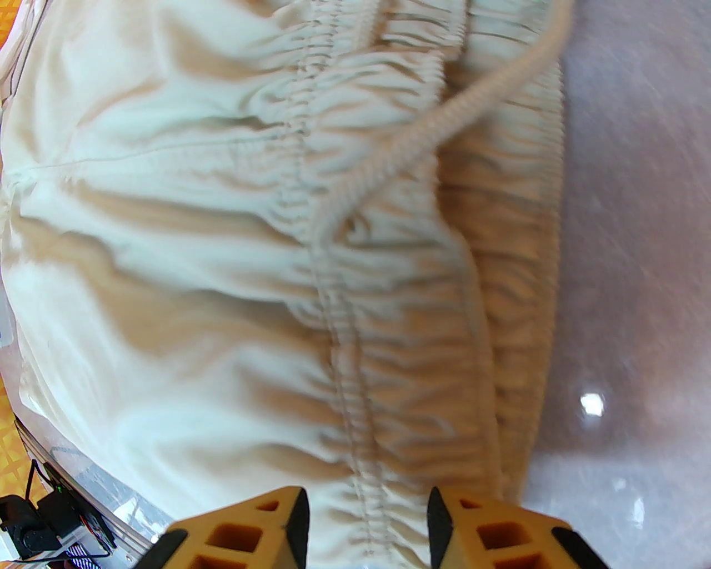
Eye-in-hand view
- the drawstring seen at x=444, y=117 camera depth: 8 centimetres
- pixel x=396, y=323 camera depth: 10 centimetres
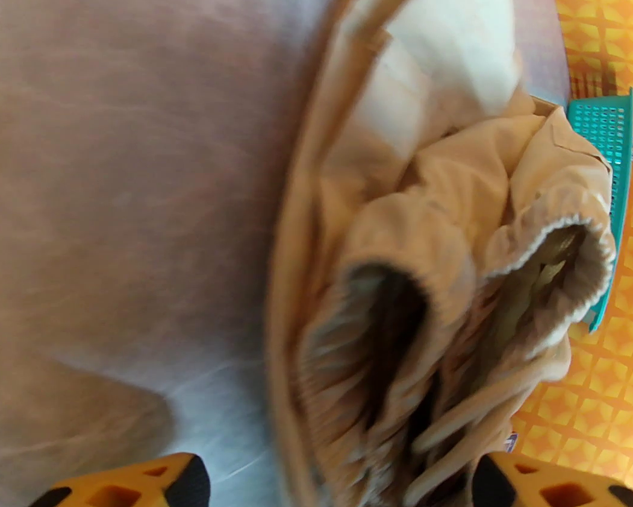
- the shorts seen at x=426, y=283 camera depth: 9 centimetres
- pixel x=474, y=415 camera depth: 10 centimetres
